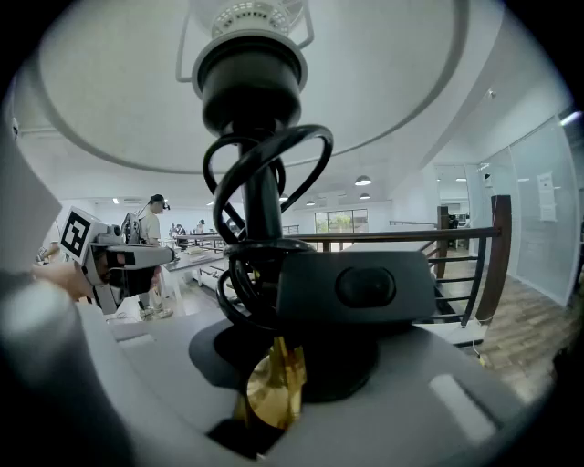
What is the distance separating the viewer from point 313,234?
1.25m

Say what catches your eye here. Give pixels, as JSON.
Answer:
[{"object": "black switch box", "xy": [360, 287]}]
